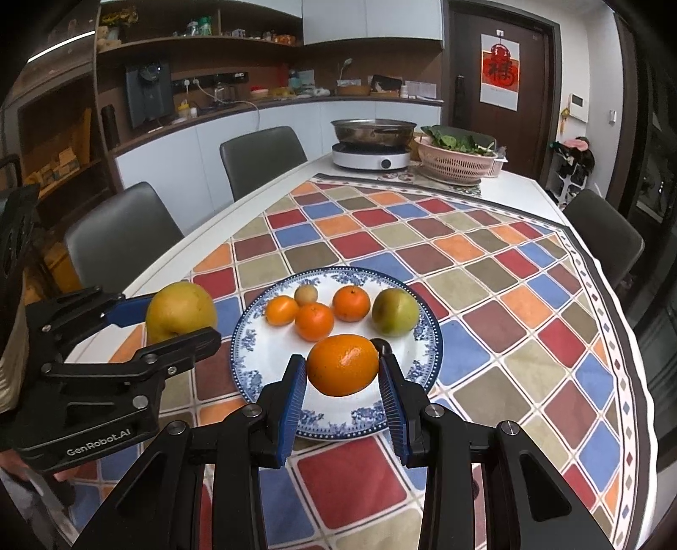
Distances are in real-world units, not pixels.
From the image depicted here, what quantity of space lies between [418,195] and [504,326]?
398mm

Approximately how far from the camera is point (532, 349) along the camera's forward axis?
0.794 ft

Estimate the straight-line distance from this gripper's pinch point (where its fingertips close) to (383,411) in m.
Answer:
0.100

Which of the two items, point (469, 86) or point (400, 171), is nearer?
point (400, 171)

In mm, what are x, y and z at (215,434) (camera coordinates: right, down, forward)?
(-39, 44, 64)

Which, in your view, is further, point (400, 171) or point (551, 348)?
point (400, 171)

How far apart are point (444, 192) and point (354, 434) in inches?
23.50

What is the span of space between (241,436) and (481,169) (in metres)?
0.738

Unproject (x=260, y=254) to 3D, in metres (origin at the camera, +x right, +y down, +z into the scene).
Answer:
(-0.131, -0.059, 0.398)

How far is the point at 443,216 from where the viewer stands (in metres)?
0.483

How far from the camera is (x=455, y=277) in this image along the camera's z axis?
34.1cm

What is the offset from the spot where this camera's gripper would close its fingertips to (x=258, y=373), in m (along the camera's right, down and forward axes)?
(-0.081, 0.042, 0.103)

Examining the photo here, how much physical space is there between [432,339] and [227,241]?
0.378 metres

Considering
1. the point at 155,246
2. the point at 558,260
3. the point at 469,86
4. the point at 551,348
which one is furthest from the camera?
the point at 469,86

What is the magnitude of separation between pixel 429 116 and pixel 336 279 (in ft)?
5.623

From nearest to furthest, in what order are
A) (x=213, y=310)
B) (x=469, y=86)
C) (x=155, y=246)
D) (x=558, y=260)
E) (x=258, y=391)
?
(x=213, y=310), (x=258, y=391), (x=558, y=260), (x=155, y=246), (x=469, y=86)

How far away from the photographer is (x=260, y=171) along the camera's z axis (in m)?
0.804

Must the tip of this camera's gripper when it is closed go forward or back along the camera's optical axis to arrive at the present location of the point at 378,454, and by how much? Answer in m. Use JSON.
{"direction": "forward", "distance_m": 0.052}

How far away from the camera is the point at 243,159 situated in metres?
0.751

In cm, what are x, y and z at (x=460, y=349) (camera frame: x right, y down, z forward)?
(12.5, 6.2, 25.4)

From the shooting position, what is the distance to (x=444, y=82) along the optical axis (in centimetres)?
137.8

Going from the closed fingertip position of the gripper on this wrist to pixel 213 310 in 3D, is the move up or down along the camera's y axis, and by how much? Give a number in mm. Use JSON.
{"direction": "up", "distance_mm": 25}

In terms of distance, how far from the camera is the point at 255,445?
2.48 inches

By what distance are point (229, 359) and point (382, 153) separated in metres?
0.643

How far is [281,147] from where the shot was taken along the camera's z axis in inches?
33.90

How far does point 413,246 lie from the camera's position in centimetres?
39.9

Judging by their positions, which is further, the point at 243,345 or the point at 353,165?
the point at 353,165
